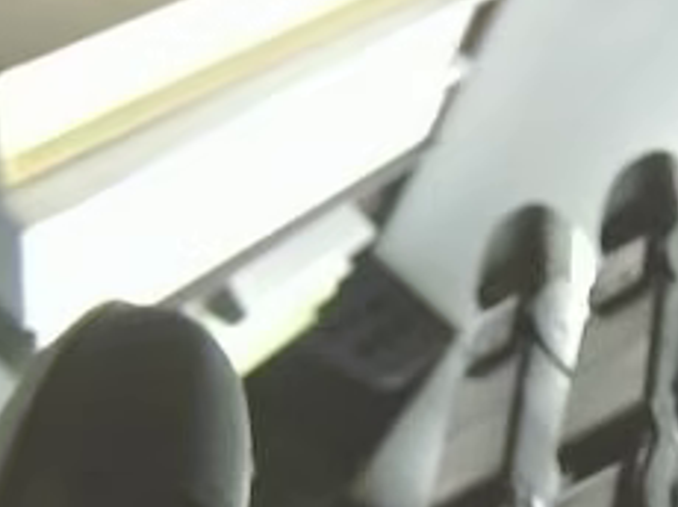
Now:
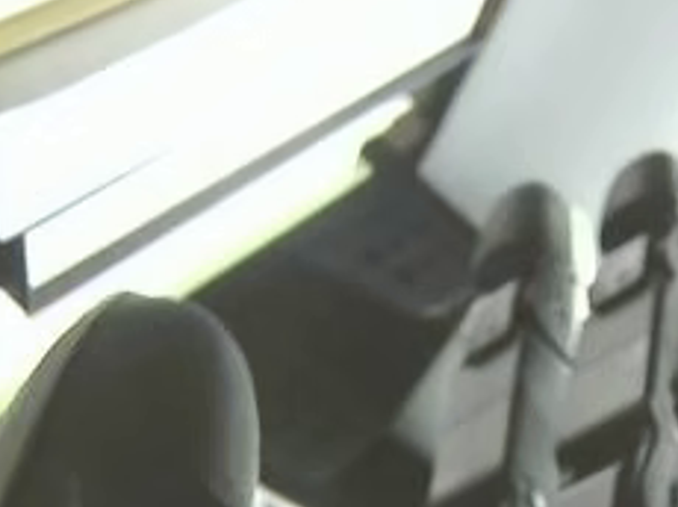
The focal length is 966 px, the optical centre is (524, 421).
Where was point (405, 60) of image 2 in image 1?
[368, 161]
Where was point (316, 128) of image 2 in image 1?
[290, 222]
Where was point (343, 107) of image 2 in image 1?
[314, 203]
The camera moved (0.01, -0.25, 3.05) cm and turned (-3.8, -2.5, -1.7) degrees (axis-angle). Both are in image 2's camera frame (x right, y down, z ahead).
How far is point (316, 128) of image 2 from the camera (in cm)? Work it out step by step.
In image 1: (290, 222)
Lens distortion: small
Without the rotation = (290, 222) rotated by (3.8, 2.5, 1.7) degrees = (338, 150)
Shift in x = 338 − 316 = 22 px
Pixels from centre = 338 − 524 = -186 px
Depth = (focal length × move right − pixels from centre × move ahead) / shift = (966 × 0.01 − (-186) × 3.05) / 22 = (9.66 − (-567.3)) / 22 = 576.96 / 22 = 26.2 cm
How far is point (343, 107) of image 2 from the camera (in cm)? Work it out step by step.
In image 1: (314, 203)
Lens distortion: small
Without the rotation = (314, 203) rotated by (3.8, 2.5, 1.7) degrees = (362, 131)
Shift in y = 131 − 107 = 24 px
Pixels from centre = 131 − 421 = -290 px
Depth = (focal length × move down − pixels from centre × move ahead) / shift = (966 × (-0.25) − (-290) × 3.05) / 24 = (-241.5 − (-884.5)) / 24 = 643 / 24 = 26.8 cm
